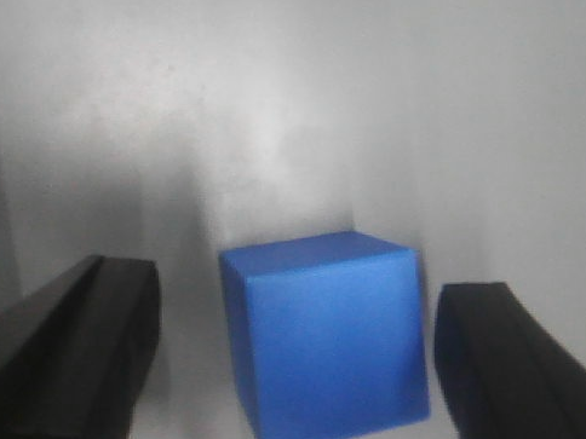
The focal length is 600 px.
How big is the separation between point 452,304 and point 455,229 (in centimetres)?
5.2

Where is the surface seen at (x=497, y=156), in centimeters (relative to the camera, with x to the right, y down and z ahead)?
(5.6, -1.7, 16.4)

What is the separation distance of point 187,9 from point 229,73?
17mm

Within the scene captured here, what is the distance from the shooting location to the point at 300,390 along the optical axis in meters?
0.118

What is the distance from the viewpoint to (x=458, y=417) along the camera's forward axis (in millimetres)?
107

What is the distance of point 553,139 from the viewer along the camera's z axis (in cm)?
16.9

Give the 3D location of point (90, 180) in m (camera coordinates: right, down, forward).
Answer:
(-0.044, -0.009, 0.132)

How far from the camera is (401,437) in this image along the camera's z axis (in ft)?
0.534

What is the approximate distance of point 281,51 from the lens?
14.2 centimetres

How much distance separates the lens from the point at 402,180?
156mm

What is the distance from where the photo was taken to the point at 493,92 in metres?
0.161

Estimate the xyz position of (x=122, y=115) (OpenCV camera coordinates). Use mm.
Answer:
(-38, -23, 133)

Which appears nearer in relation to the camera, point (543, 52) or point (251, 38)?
point (251, 38)

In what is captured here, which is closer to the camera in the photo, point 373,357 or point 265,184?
point 373,357

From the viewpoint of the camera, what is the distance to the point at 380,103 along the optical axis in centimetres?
15.1

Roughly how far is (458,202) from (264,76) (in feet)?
0.204

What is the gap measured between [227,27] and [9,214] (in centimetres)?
6.3

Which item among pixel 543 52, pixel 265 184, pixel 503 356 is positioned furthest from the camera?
pixel 543 52

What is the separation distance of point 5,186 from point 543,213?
137 millimetres

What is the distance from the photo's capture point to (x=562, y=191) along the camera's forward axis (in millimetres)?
171

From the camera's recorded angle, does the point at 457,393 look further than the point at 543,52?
No

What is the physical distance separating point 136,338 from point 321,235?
2.20 inches

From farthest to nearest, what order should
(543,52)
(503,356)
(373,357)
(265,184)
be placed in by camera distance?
(543,52)
(265,184)
(373,357)
(503,356)
